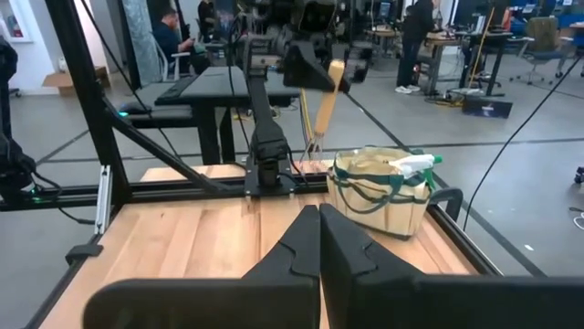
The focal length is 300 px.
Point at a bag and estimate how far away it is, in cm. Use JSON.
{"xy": [381, 199], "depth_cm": 55.9}
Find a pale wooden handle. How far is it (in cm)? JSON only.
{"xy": [338, 65], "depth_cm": 34.3}
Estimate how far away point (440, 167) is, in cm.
271.2
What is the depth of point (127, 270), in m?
0.536
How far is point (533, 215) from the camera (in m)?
2.059
